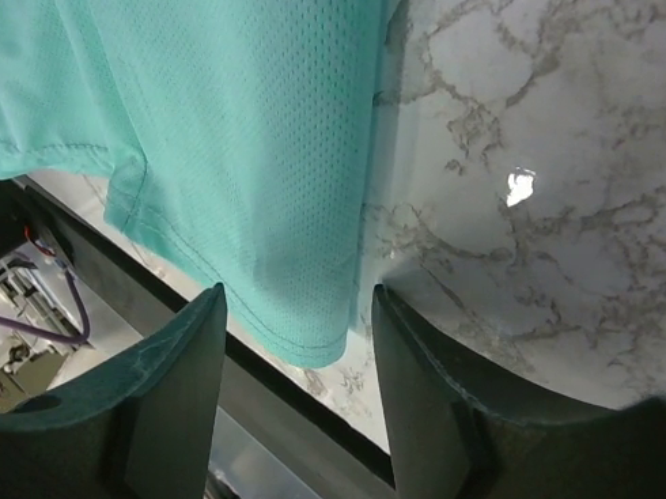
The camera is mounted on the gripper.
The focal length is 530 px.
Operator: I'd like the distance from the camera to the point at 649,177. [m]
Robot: around 0.079 m
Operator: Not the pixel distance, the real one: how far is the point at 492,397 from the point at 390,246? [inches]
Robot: around 2.4 in
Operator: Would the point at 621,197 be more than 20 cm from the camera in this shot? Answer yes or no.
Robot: no
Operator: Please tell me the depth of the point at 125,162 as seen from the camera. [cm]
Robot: around 18.6 cm
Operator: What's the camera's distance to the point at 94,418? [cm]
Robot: around 6.3 cm
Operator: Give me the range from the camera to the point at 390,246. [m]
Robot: around 0.134 m
